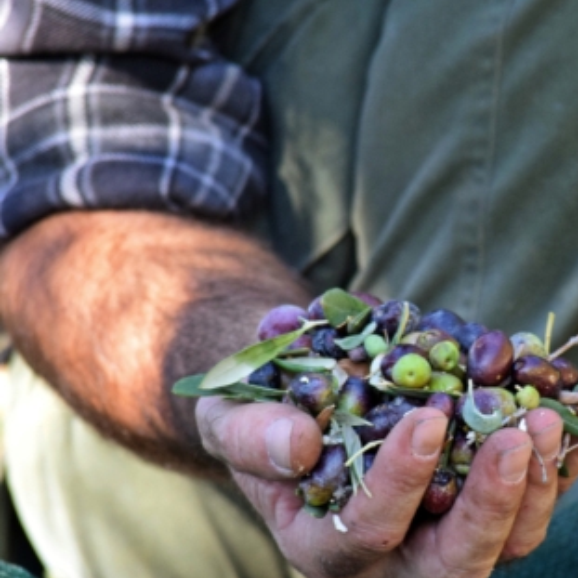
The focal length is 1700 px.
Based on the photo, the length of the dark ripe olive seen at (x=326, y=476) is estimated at 2.0 cm.
